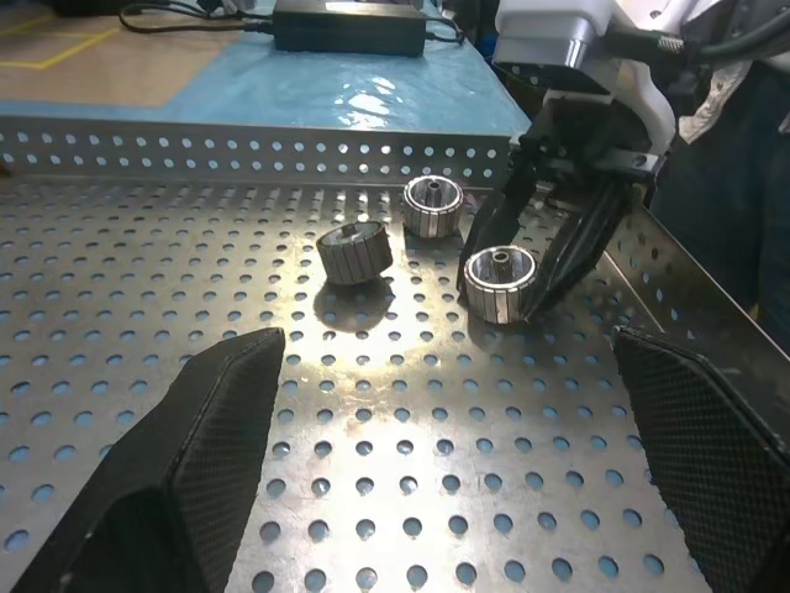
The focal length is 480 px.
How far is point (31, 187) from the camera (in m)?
0.311
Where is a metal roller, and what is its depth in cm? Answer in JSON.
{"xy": [354, 252], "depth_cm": 24.1}
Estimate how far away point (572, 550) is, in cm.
15.1
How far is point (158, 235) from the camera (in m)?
0.280
